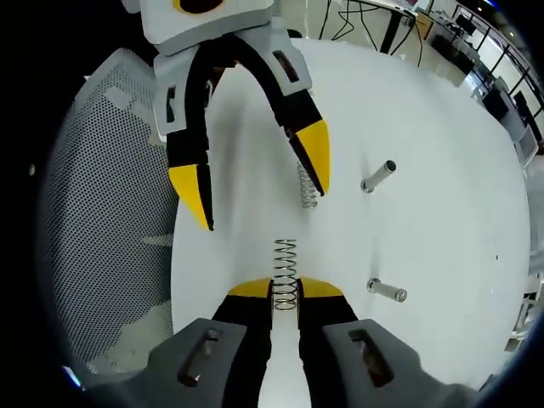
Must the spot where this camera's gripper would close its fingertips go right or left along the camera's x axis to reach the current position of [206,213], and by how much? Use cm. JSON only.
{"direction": "left", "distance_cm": 5.1}

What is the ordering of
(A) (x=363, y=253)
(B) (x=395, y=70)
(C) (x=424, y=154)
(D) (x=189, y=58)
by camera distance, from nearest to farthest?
(D) (x=189, y=58)
(A) (x=363, y=253)
(C) (x=424, y=154)
(B) (x=395, y=70)

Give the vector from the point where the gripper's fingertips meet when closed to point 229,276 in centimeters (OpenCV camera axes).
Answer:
(-5.5, 1.6, 4.5)

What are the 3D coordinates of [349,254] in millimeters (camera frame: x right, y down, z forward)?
(73, 55, 170)

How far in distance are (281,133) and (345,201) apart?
0.363ft

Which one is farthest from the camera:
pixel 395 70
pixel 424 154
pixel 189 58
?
pixel 395 70

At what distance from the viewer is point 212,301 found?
0.537 feet

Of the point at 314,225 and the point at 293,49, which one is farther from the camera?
the point at 314,225

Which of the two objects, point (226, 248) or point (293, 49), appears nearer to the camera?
point (293, 49)

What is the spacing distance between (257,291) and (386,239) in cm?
15.4

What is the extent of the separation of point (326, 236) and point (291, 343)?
12.4cm

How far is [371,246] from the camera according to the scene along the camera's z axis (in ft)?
0.559

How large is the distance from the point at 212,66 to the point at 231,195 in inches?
5.24

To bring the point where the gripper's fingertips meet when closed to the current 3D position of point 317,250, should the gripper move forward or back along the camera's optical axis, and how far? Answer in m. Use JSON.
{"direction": "forward", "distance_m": 0.048}

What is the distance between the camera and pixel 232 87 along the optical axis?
0.802ft

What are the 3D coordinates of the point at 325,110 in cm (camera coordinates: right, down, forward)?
(6.4, -12.6, 22.0)

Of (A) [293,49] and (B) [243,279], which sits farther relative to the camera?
(B) [243,279]

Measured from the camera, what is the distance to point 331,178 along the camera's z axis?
0.193 metres

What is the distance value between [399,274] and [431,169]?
0.159 metres

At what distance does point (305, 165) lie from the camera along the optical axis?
0.359 feet

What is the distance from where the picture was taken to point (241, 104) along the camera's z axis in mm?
231

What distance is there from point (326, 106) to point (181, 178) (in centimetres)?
21.2

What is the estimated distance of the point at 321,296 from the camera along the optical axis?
0.082 m

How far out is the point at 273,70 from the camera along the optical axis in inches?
3.49

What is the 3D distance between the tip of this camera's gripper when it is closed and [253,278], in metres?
0.055

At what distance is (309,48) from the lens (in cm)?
27.3

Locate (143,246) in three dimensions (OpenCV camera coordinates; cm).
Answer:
(-16.8, 5.6, 17.3)
